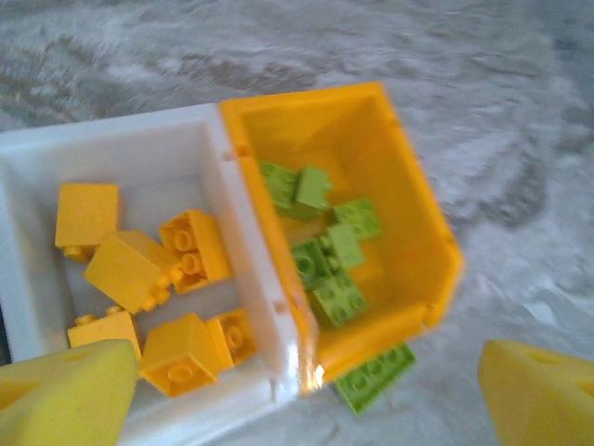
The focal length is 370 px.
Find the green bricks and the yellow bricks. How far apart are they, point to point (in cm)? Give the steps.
Green bricks: at (325, 261), depth ≈ 26.1 cm
Yellow bricks: at (153, 269), depth ≈ 20.5 cm
Difference in the image plane ≈ 10.1 cm
Depth difference = 26.1 - 20.5 = 5.6 cm
Straight-line distance = √(difference in the image plane² + depth difference²) = √(10.1² + 5.6²) = 11.5 cm
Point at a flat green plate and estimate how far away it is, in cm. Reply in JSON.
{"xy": [376, 376], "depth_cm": 26.4}
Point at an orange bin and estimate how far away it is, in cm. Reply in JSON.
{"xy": [413, 218], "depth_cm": 25.7}
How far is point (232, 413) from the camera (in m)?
0.21
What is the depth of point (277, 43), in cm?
34.0
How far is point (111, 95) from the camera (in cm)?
27.7
